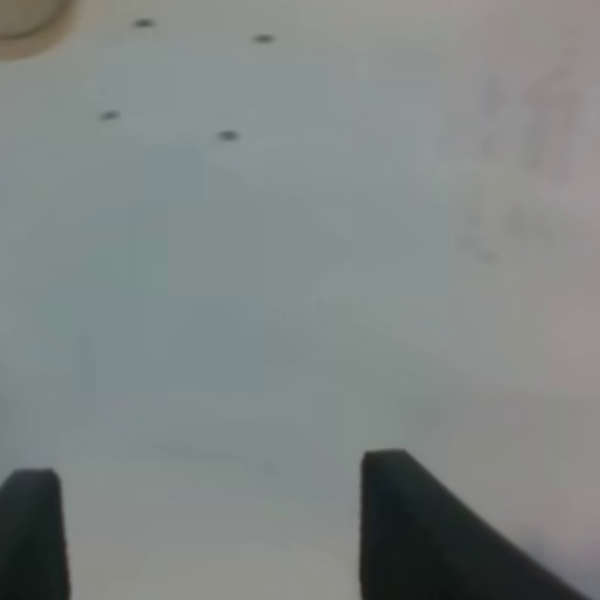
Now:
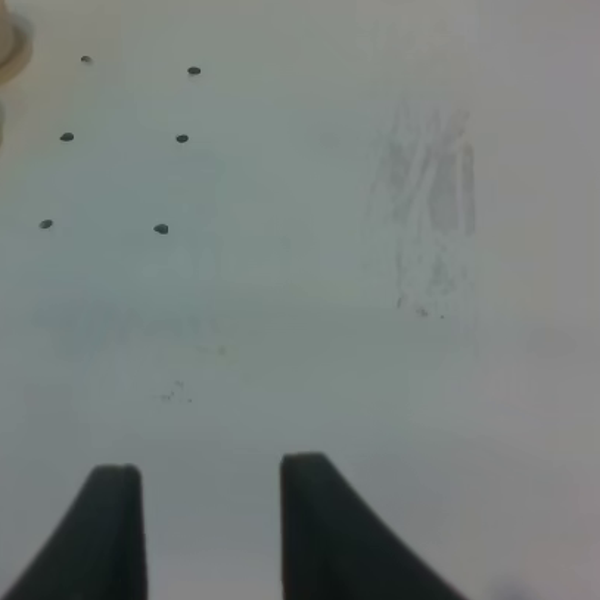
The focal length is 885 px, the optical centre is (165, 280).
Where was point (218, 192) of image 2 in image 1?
[296, 103]
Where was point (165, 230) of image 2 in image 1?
[233, 137]
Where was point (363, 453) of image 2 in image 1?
[407, 401]
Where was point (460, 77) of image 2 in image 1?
[581, 7]
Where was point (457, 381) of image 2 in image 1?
[521, 339]
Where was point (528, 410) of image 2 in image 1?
[592, 381]
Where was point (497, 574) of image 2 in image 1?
[528, 545]
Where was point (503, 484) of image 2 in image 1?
[551, 454]
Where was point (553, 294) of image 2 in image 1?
out of view
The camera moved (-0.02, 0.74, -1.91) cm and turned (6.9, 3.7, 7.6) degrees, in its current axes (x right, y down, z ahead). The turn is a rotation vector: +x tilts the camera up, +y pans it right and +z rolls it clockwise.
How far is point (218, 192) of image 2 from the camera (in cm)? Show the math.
Same point in image 1: (296, 103)
Lens distortion: small
With the camera's turn undone = (296, 103) rotated by (-6.9, -3.7, -7.6) degrees = (219, 201)
Disparity in y = 201 - 192 = 9 px, too small to triangulate
Estimated depth: about 49.7 cm
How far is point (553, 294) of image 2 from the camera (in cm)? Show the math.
Same point in image 1: out of view, so can't triangulate
Estimated depth: about 42.9 cm
